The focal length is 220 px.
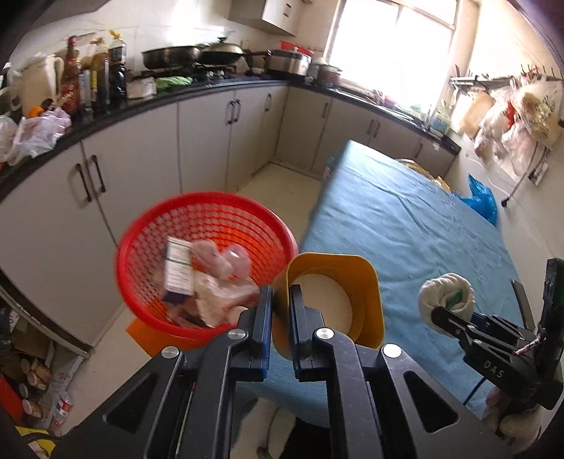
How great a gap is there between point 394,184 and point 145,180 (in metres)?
0.788

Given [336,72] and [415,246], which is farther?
[336,72]

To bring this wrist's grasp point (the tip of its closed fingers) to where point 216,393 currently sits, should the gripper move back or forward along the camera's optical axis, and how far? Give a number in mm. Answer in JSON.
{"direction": "back", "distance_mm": 83}

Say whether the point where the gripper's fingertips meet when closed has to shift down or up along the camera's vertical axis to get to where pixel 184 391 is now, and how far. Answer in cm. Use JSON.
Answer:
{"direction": "down", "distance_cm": 2.1}

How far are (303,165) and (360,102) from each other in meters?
0.729

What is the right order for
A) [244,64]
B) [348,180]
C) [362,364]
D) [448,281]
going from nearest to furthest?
[362,364]
[448,281]
[348,180]
[244,64]

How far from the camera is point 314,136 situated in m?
1.595

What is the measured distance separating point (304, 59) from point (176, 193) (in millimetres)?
1400

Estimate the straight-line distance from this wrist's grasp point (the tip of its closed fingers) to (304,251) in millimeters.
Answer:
128

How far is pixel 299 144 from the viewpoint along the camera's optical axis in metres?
1.692

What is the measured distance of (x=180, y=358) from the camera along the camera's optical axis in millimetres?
64

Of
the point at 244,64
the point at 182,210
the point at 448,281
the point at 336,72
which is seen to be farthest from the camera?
the point at 336,72

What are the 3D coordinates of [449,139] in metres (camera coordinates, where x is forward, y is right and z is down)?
(1.315, 1.453, -0.820)

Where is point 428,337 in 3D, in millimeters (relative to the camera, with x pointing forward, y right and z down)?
(197, 179, 124)

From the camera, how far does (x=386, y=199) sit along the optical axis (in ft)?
1.317

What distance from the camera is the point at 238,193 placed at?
1.475 metres

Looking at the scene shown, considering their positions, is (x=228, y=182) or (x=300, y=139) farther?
(x=300, y=139)

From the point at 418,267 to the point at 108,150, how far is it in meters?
0.779

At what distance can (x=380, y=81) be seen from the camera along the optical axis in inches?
60.20

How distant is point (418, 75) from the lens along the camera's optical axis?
51.80 inches

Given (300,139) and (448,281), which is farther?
(300,139)

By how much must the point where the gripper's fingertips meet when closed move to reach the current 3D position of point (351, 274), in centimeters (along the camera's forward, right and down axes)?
(0.9, 4.8, -0.8)

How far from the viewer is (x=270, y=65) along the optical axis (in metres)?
1.328

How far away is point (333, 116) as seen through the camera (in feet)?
4.726

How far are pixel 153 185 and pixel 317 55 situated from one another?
1894 mm

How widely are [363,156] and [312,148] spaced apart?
123.1 centimetres

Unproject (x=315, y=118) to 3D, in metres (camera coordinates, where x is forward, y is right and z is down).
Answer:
(1.503, 0.269, -0.904)
